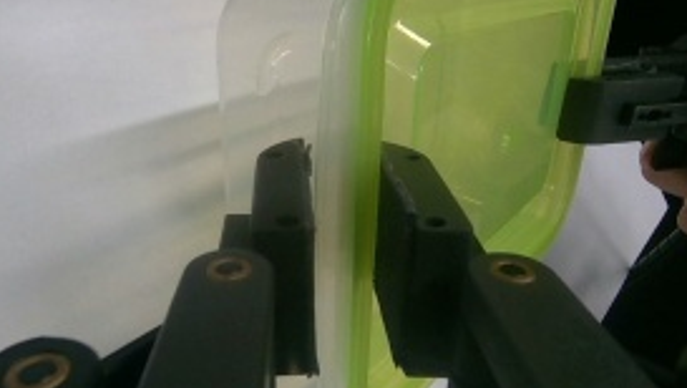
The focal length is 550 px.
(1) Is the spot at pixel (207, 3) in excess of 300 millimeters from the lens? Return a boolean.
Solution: false
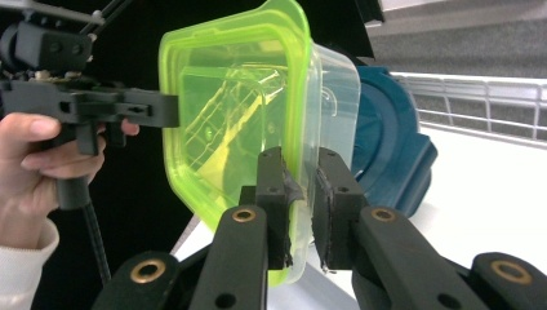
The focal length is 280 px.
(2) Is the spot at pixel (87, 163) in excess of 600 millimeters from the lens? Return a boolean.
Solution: false
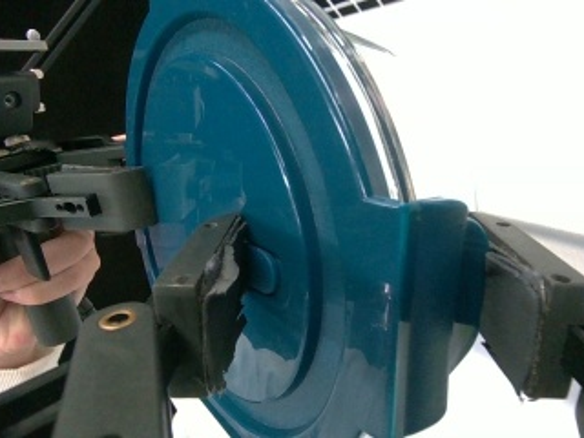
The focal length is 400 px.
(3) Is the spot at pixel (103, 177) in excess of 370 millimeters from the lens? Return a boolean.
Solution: false
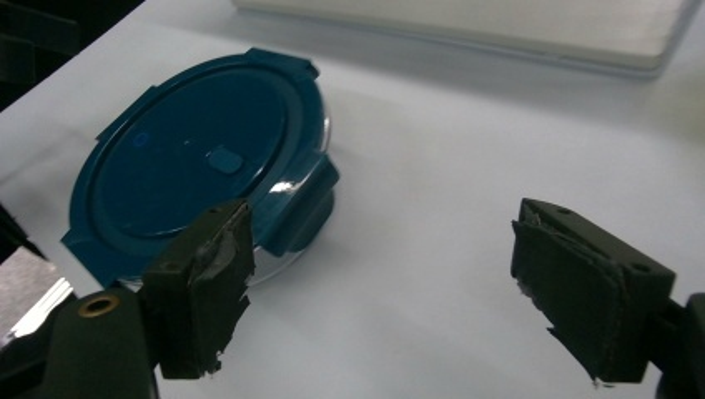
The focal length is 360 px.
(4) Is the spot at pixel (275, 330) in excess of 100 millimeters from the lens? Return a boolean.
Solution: true
